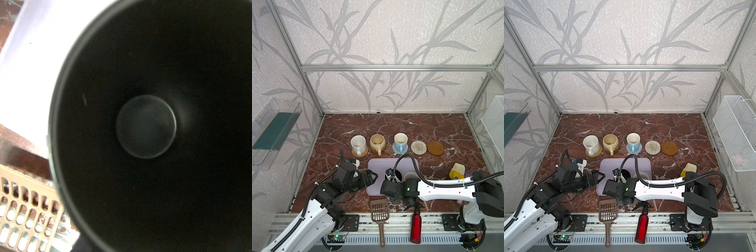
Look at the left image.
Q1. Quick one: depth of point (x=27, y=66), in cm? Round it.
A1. 14 centimeters.

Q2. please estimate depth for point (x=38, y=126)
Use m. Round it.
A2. 0.14 meters.

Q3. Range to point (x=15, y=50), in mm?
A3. 138 millimeters.

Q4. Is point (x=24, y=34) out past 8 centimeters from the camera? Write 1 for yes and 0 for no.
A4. 1

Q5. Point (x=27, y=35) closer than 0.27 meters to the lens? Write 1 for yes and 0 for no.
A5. 1

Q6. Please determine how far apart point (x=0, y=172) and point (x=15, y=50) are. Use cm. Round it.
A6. 11 centimeters.

